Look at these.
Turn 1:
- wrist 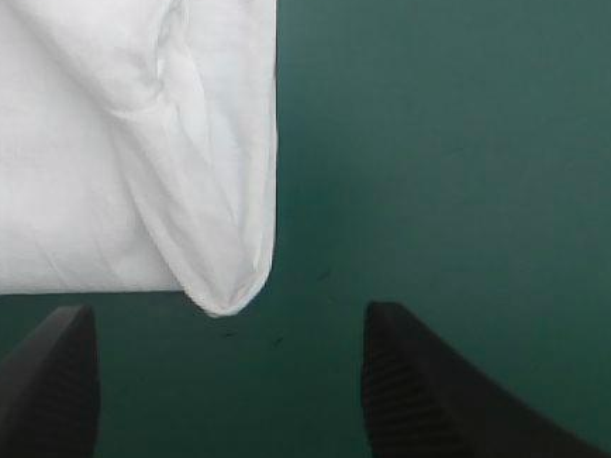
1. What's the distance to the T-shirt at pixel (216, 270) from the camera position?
about 26.3 centimetres
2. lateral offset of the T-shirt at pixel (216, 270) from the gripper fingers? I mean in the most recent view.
left 0.1 centimetres
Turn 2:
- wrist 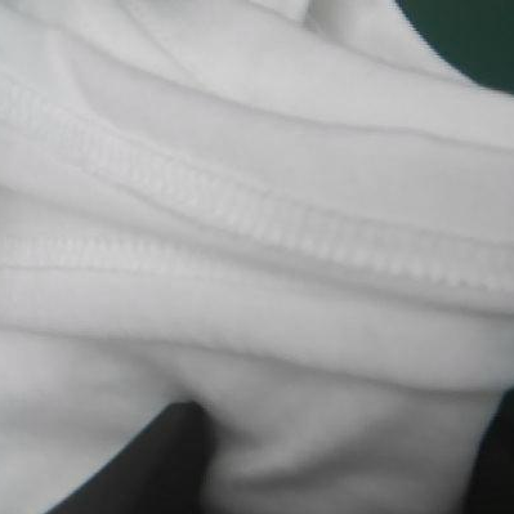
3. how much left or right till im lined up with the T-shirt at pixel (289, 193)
left 0.5 centimetres
